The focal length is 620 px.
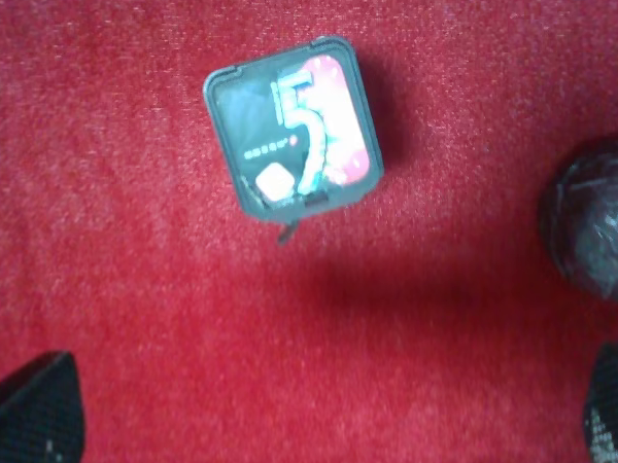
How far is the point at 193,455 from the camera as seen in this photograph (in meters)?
0.282

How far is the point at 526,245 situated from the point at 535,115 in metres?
0.053

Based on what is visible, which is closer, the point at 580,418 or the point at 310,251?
the point at 310,251

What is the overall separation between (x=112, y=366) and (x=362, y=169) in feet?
0.518

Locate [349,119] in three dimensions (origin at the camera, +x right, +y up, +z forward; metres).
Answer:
(0.011, 0.030, 0.167)

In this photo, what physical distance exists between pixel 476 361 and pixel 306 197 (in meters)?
0.144

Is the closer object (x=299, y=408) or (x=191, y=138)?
(x=191, y=138)

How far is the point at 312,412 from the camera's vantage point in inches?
10.96

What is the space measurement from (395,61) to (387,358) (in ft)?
0.411

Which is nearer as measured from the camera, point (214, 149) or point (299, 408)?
point (214, 149)

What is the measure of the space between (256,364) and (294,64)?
15.0cm

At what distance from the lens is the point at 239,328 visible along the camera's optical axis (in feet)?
0.876

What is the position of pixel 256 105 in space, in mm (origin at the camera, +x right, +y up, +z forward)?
(-14, 33, 165)

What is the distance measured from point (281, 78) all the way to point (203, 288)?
12.3 centimetres

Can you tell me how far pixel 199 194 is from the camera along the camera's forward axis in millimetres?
252

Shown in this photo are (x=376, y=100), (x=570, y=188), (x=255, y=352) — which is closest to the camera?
(x=570, y=188)

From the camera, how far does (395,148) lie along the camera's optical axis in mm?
250

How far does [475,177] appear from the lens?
0.254 m

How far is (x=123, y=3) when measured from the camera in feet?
0.764

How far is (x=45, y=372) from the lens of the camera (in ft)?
0.358

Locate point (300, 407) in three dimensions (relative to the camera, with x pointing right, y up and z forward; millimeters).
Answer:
(-4, -79, 278)

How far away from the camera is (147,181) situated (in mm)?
249

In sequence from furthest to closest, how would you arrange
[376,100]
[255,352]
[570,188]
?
[255,352], [376,100], [570,188]
